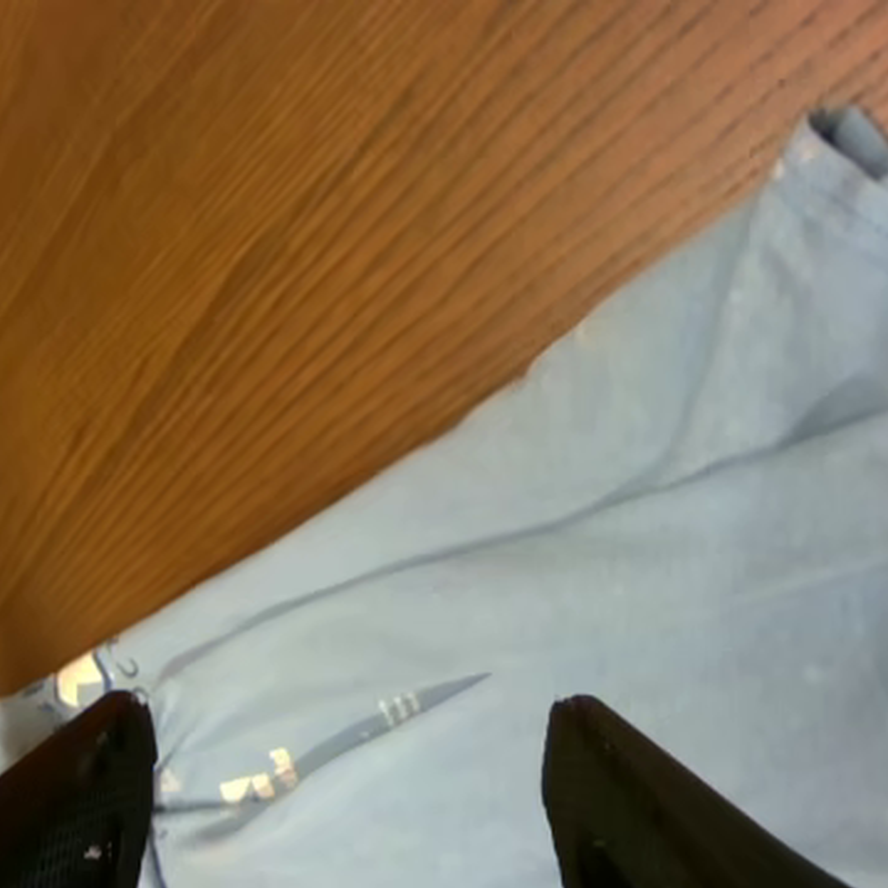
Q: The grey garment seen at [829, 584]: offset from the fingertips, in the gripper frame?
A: right 5.5 in, down 2.4 in, forward 4.8 in
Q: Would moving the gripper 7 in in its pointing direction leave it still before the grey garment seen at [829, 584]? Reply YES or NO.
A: NO
